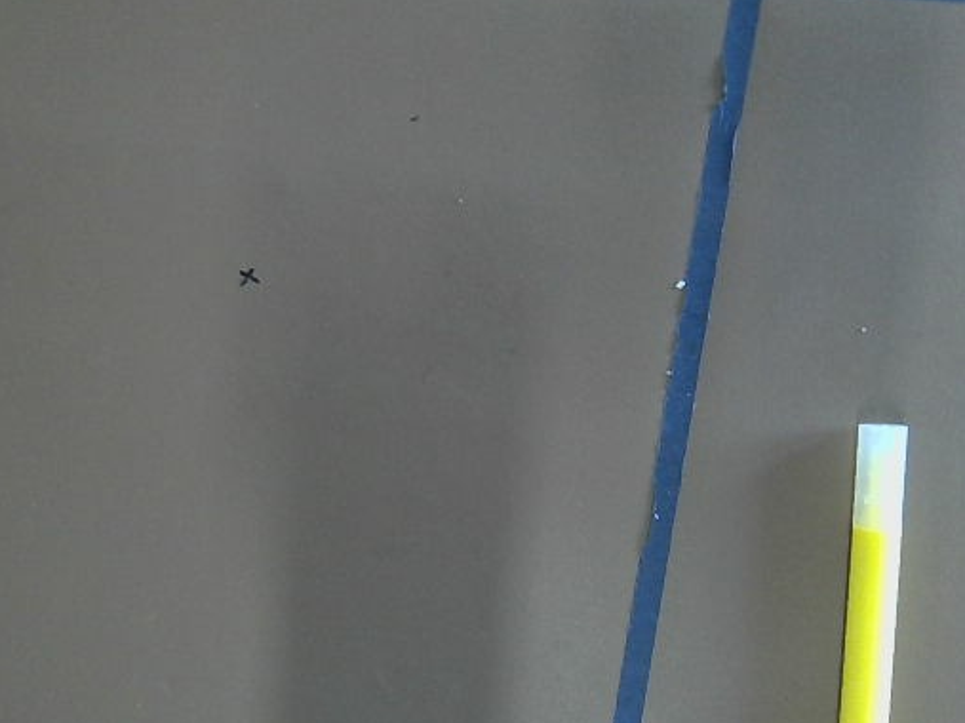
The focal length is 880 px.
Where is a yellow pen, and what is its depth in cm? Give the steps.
Location: (880, 440)
Endpoints: (848, 612), (895, 615)
Span in pixels = sqrt((895 - 848)**2 + (615 - 612)**2) = 47 px
True span ~ 1.6 cm
Depth = focal length * true span / span in pixels = 880 * 1.6 / 47 = 30.0 cm
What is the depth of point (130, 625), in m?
0.349
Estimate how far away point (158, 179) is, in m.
0.333
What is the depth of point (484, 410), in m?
0.322
